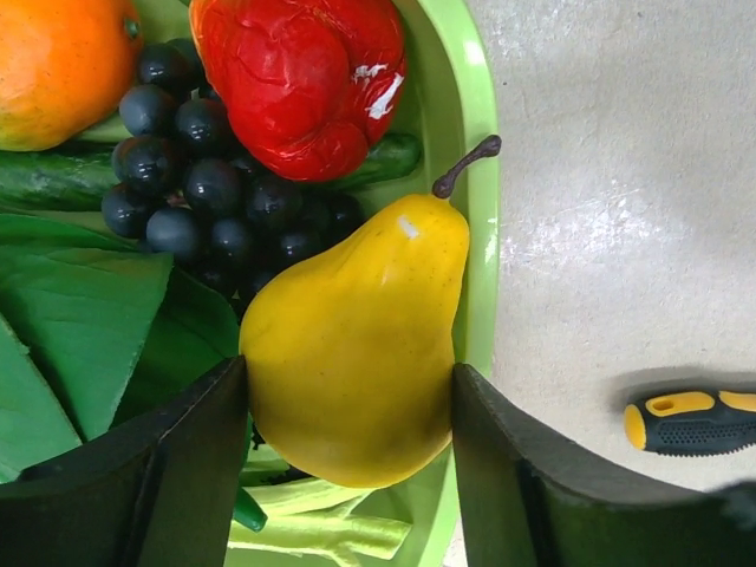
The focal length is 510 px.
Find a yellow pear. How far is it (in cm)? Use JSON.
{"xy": [354, 343], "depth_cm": 12.7}
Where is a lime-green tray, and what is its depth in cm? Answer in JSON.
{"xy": [477, 177], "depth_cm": 13.2}
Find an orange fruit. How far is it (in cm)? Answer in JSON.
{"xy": [0, 60], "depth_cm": 15.3}
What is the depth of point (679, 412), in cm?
22.7
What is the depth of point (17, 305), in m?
0.135
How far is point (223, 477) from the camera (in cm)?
11.2
